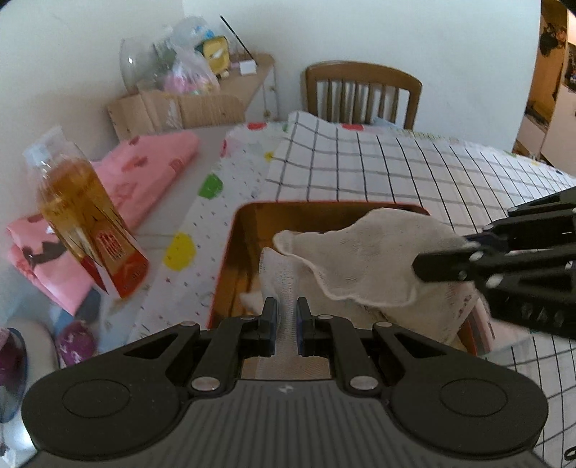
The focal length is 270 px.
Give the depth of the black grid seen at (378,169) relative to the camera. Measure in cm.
About 37.9 centimetres
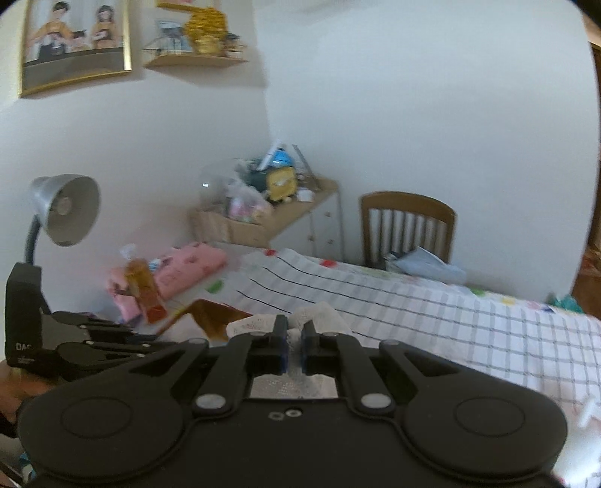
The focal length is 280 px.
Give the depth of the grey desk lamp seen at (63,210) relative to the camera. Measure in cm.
About 39.2 centimetres
